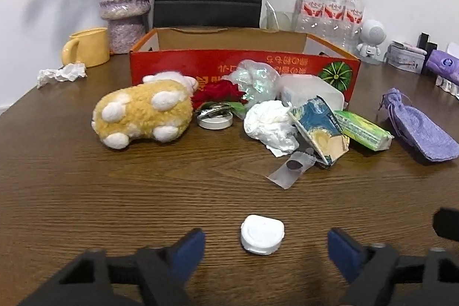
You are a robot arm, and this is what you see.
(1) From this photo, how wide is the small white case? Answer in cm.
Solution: 2.7
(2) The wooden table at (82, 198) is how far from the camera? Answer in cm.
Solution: 19.2
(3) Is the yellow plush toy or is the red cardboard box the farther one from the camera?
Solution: red cardboard box
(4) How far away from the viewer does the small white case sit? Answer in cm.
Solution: 17.2
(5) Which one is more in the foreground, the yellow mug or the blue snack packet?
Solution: blue snack packet
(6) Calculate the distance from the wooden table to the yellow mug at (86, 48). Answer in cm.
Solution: 44.4
